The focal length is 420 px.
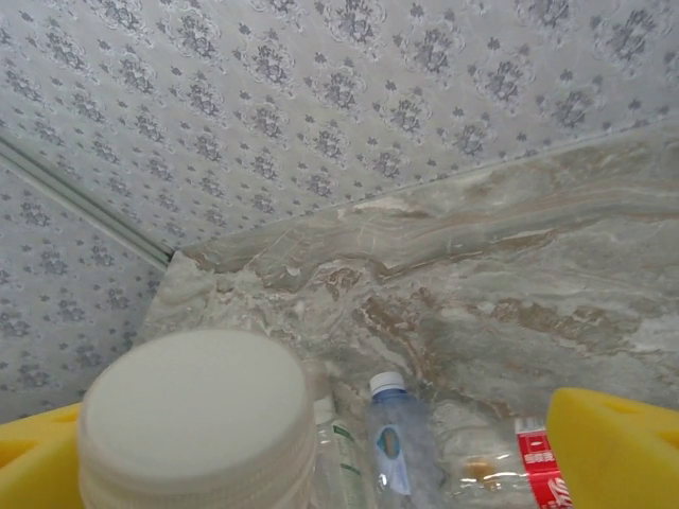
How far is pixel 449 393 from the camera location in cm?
39.2

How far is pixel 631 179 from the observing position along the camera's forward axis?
0.414 m

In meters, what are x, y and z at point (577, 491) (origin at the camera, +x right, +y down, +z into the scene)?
(0.049, 0.049, 0.084)

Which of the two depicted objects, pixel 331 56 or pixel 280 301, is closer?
pixel 331 56

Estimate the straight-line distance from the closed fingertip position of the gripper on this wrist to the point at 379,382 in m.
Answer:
0.312

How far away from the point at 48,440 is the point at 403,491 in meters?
0.357

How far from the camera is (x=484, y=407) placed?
368 mm

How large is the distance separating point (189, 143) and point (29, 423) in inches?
23.16

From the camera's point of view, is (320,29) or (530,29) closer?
(530,29)

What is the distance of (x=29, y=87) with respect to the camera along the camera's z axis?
57.0 cm

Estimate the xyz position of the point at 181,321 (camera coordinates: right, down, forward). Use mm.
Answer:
(-265, 111, 688)

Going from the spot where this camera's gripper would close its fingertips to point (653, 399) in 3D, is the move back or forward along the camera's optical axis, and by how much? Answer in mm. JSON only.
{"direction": "forward", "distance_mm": 216}

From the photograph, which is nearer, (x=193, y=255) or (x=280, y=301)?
(x=280, y=301)

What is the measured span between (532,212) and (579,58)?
6.30 inches

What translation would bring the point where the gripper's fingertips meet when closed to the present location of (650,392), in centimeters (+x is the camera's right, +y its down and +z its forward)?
(23.5, 7.0, 21.9)

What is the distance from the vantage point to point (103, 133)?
618mm

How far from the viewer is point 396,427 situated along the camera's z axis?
39.8 cm

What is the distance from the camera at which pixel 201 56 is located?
486 mm

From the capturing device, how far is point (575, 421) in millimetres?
84

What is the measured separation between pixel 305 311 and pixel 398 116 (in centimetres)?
27.6

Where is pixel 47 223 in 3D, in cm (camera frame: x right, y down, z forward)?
(-50.7, -5.5, 70.8)

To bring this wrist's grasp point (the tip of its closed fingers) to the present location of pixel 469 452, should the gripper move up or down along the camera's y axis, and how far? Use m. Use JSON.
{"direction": "down", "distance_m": 0.135}

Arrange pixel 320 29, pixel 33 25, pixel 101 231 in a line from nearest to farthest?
pixel 320 29 → pixel 33 25 → pixel 101 231

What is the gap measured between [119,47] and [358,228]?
37.2 cm

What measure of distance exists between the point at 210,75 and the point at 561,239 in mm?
444

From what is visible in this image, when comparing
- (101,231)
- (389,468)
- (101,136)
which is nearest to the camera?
(389,468)

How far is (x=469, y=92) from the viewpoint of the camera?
1.531 feet
